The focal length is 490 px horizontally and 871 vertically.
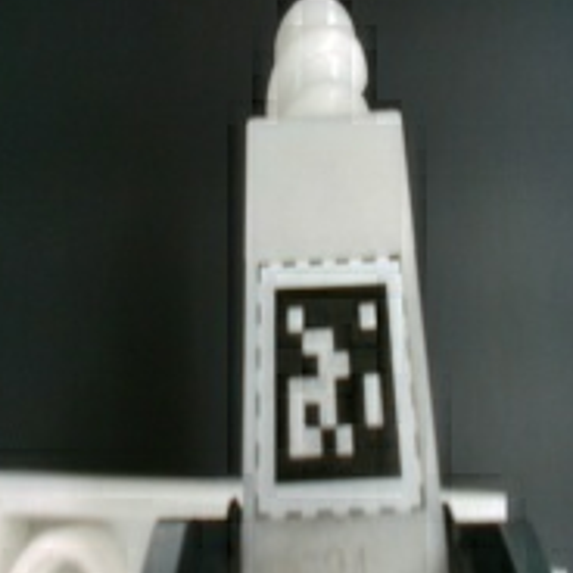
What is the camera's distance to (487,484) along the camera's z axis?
0.188m

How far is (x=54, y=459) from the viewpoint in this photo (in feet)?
0.584

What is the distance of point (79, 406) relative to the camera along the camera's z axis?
0.594ft

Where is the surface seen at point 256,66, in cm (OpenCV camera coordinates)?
(-1.2, -5.1, 20.2)

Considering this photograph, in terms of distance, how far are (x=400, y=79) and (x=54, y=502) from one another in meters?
0.159

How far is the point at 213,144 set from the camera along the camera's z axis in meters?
0.197

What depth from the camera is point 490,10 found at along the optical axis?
0.215 metres

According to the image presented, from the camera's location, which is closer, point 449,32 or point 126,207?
point 126,207

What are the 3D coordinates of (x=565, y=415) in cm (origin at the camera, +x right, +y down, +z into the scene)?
(11.3, 2.9, 19.5)

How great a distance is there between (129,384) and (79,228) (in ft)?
0.126

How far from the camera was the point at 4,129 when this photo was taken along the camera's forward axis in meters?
0.191

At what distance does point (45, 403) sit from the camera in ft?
0.591

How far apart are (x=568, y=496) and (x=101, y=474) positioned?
17.8cm

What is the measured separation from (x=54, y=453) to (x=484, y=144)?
0.182 metres

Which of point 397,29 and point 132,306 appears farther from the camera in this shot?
point 397,29

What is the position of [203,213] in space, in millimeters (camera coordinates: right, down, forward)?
(-32, -16, 193)

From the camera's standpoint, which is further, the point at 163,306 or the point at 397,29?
the point at 397,29

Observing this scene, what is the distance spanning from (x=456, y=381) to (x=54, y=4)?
0.179m

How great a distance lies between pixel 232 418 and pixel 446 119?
11.4cm

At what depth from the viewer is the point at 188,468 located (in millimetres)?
181

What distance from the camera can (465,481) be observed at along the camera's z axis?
18.8 centimetres
